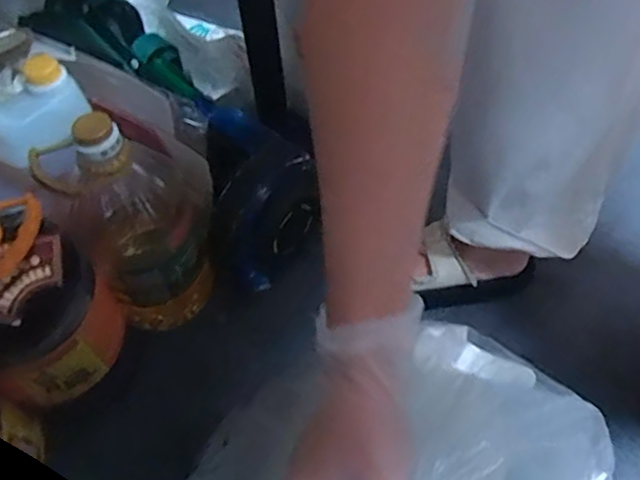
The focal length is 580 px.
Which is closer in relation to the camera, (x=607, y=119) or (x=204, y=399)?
(x=607, y=119)

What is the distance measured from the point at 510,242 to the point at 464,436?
1.285ft

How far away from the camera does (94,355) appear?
662mm

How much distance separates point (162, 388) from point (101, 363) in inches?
7.25

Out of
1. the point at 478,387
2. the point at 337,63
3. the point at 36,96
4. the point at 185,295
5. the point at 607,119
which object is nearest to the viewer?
the point at 337,63

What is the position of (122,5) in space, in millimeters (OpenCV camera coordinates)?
(-296, -352, 846)

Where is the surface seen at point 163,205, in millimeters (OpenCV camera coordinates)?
(-183, -41, 663)

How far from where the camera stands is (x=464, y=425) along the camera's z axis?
386 mm

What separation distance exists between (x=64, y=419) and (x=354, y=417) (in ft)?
1.94

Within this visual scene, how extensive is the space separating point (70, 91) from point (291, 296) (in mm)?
454

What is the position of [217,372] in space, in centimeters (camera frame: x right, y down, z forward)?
(-16.0, 20.7, 89.1)

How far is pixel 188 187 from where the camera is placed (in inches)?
26.92

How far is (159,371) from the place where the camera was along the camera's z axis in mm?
836

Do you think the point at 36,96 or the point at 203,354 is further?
the point at 203,354

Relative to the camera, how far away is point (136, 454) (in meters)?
0.81

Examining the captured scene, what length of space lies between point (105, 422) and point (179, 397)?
11.6 centimetres

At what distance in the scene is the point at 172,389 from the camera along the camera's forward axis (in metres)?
0.85

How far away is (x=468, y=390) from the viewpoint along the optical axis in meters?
0.42

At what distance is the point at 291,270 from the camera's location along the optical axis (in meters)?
0.95

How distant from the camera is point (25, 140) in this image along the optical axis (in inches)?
26.96

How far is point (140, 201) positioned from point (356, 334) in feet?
1.63

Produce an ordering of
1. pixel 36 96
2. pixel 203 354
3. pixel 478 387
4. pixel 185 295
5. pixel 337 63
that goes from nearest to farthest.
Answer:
pixel 337 63 < pixel 478 387 < pixel 36 96 < pixel 185 295 < pixel 203 354

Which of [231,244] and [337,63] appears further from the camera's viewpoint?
[231,244]
